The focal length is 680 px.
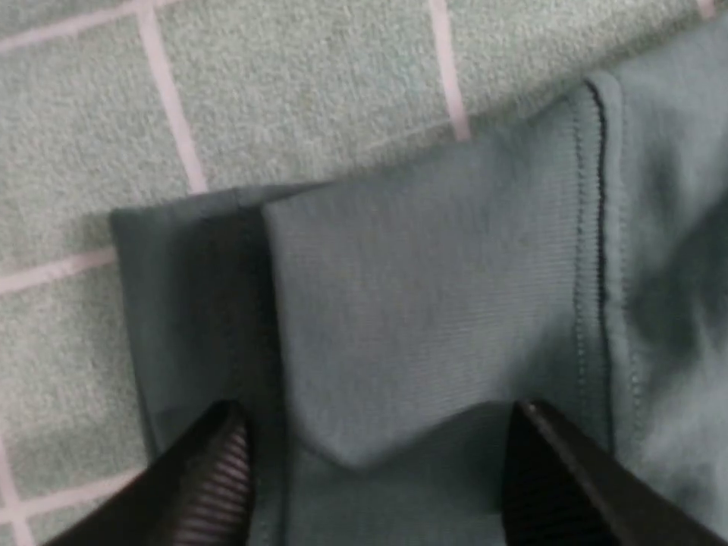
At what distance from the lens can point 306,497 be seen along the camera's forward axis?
0.11m

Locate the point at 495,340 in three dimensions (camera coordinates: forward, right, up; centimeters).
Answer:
(11.3, 2.2, -1.1)

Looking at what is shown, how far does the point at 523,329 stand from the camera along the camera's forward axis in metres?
0.11

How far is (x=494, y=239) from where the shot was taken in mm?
111

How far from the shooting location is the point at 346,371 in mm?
108

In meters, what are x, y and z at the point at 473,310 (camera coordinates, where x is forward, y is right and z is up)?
(0.111, 0.018, -0.006)

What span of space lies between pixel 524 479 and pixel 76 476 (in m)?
0.08

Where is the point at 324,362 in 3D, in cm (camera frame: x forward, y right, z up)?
(10.8, -0.6, -1.4)

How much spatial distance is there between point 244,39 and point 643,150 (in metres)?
0.07

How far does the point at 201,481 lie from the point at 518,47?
0.288 ft

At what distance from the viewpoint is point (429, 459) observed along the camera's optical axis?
0.365 ft

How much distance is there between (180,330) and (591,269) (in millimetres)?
69

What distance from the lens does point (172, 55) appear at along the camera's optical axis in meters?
0.12

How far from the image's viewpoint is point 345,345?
10.8 cm

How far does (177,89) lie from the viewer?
119 millimetres

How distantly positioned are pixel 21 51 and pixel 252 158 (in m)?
0.04

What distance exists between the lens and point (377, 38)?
119mm

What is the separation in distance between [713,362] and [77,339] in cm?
10.6
